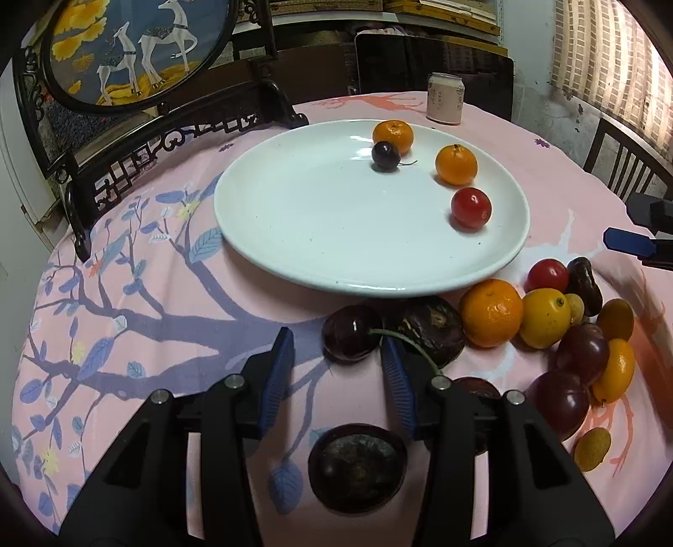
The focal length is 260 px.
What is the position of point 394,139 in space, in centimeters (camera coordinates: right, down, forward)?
(6.1, -13.2, 24.3)

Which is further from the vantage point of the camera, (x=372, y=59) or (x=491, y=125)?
(x=372, y=59)

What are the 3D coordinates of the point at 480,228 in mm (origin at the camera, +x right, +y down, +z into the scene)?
(110, -29, 175)

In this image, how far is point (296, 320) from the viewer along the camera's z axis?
14.5 centimetres

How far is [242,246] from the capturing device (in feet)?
0.436

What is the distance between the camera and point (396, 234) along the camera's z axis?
0.585 ft

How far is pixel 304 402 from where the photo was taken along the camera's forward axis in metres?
0.113

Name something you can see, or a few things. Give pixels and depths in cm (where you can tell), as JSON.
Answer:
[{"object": "dark carved screen", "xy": [139, 63]}, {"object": "table", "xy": [125, 261], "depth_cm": 19.4}, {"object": "dark cherry", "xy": [351, 338], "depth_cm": 11.4}, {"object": "white plate", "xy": [303, 219], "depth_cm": 19.4}, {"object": "can", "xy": [444, 98], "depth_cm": 33.7}]

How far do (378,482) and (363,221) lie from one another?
16.6 centimetres

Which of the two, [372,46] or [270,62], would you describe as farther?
[372,46]

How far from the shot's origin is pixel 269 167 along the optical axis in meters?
0.236

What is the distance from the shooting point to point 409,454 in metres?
0.093

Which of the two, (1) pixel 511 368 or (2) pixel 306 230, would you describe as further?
(2) pixel 306 230

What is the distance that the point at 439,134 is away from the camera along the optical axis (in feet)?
0.827

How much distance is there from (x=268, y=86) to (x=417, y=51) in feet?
7.114

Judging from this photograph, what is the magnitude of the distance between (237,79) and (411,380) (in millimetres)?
1155

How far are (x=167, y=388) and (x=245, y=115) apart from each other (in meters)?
0.406

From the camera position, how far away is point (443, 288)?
110 mm
